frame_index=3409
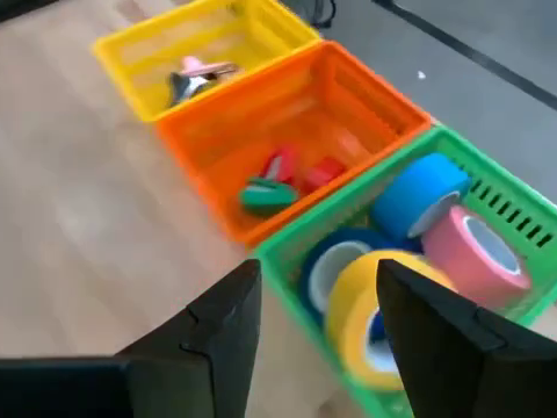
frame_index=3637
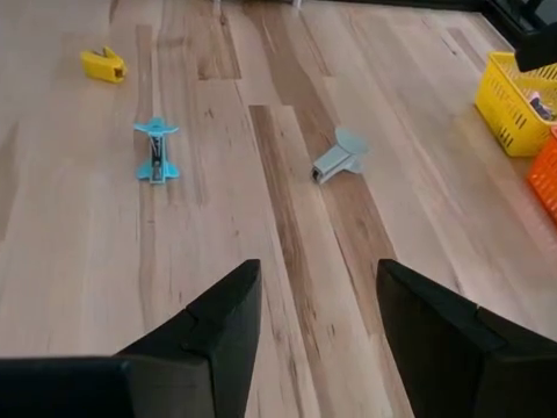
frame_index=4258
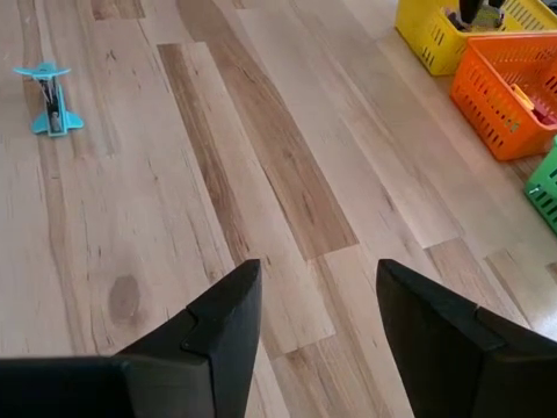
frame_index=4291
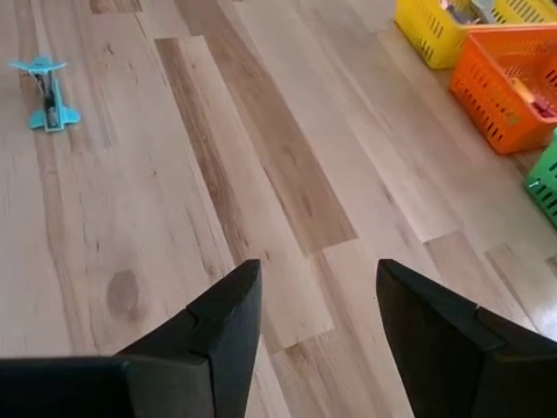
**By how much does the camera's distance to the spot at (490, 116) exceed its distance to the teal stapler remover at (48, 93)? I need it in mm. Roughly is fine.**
59 mm

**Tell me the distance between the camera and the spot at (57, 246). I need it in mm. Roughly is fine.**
221 mm

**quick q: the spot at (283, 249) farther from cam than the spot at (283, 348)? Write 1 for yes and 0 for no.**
1

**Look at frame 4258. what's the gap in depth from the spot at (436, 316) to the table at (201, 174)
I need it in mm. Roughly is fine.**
197 mm

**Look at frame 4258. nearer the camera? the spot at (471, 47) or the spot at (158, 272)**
The spot at (158, 272)

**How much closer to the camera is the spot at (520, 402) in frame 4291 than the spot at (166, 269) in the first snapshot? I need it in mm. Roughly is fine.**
210 mm

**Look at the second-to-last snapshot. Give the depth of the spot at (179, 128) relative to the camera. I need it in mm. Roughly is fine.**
288 mm

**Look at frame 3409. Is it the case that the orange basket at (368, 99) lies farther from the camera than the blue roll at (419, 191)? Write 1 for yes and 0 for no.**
1

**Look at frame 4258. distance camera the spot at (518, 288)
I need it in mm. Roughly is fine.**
264 mm

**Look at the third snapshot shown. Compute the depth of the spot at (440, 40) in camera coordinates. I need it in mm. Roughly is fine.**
356 mm

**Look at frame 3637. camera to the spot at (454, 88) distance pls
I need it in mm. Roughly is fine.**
439 mm

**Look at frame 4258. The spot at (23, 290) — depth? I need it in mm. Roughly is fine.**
207 mm

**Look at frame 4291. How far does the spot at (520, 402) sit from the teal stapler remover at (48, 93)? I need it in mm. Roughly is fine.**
308 mm

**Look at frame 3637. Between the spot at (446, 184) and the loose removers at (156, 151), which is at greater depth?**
The spot at (446, 184)

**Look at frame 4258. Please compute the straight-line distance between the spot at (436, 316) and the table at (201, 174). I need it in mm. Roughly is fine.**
220 mm

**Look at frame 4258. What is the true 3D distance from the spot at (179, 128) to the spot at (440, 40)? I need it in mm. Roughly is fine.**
262 mm

